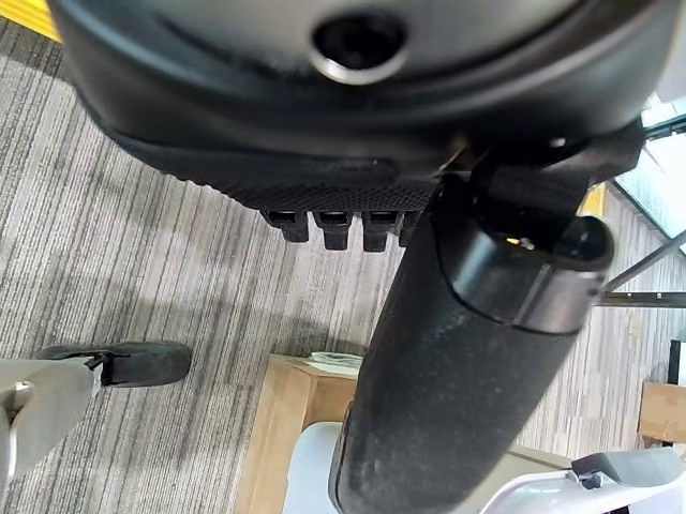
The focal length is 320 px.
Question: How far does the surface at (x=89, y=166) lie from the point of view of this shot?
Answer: ~47.6cm

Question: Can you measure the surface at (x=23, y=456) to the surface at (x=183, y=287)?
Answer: ~31.9cm

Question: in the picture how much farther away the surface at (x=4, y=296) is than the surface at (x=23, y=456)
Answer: ~19.8cm

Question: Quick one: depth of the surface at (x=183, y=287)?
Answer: ~53.1cm

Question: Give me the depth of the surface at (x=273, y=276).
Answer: ~60.1cm

